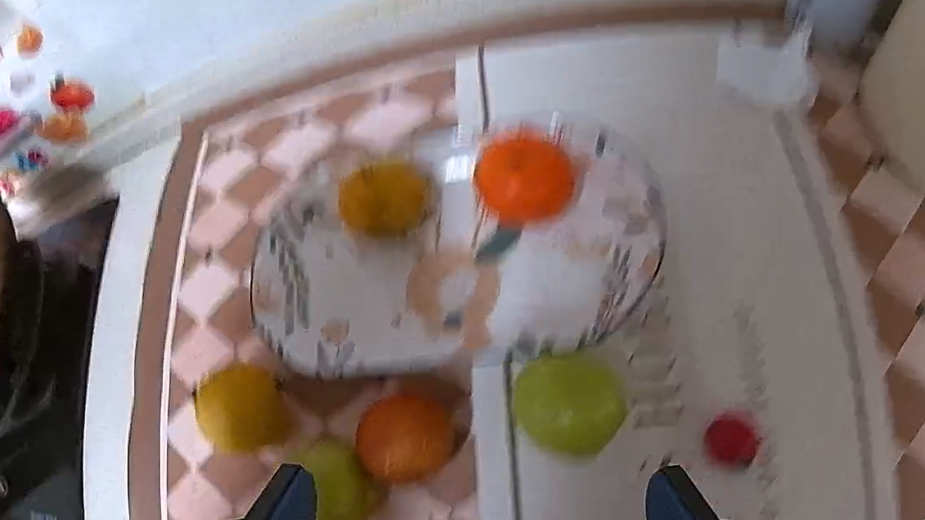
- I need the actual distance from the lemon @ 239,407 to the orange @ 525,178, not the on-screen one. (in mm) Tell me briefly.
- The distance is about 216 mm.
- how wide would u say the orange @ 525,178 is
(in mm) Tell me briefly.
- I'd say 58 mm.
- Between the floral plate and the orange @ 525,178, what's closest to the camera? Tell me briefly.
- The orange is in front.
